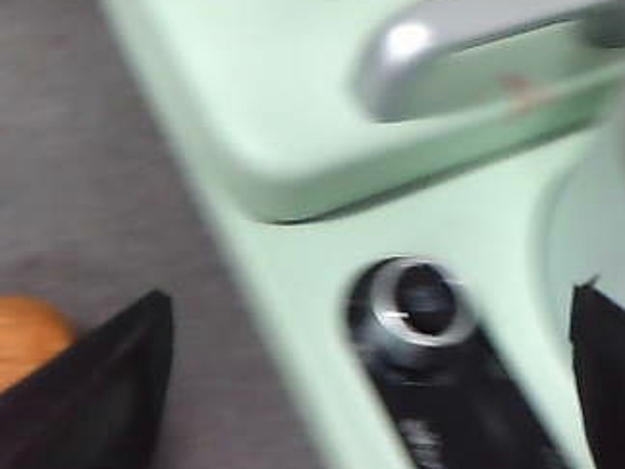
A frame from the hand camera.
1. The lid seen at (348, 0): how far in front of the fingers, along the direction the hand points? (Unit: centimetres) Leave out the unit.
24.0
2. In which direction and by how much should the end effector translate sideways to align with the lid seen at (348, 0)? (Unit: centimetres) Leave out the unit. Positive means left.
0.9
